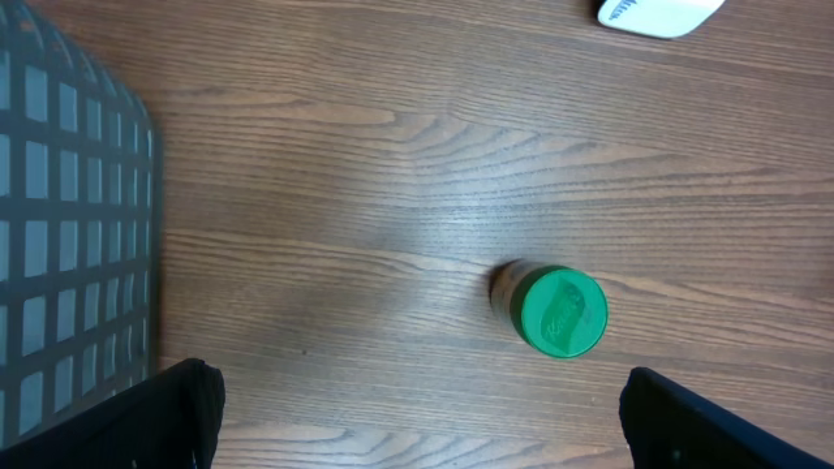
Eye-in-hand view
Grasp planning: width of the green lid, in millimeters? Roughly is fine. 64 mm
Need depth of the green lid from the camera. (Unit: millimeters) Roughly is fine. 303 mm
